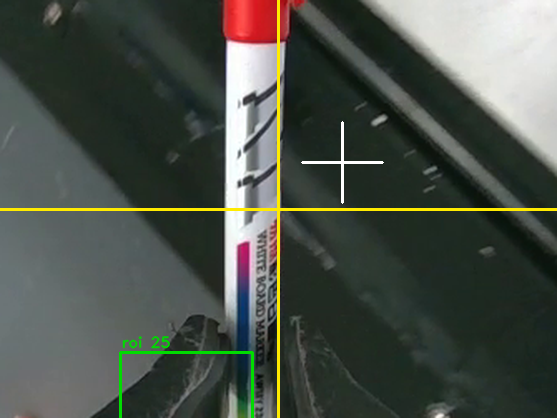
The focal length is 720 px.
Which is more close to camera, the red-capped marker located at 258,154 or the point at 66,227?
red-capped marker located at 258,154

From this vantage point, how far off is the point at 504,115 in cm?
22.2

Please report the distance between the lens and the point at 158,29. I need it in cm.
29.8

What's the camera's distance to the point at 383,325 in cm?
28.4

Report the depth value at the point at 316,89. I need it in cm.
26.3

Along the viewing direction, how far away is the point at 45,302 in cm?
44.9

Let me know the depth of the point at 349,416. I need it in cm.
8.7

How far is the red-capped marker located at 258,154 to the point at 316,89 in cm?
14.2

